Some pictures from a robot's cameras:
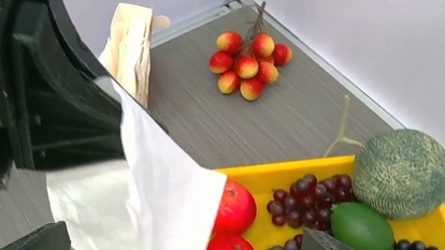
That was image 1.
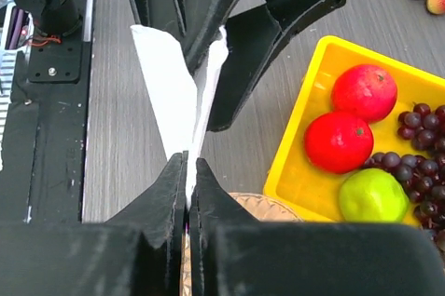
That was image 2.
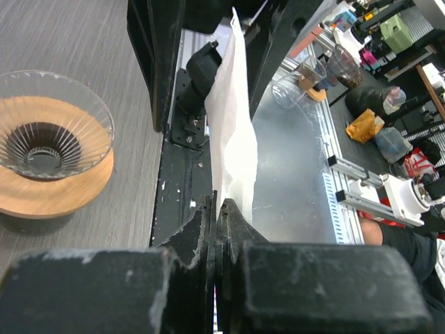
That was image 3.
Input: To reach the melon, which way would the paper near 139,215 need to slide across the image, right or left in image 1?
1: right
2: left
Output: 1
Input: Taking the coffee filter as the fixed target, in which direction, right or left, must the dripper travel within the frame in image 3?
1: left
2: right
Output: 2
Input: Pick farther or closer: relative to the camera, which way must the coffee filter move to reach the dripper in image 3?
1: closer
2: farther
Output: 2
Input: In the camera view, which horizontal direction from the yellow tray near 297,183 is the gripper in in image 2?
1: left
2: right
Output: 1
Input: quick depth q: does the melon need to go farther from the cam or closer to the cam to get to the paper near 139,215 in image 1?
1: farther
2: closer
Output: 2
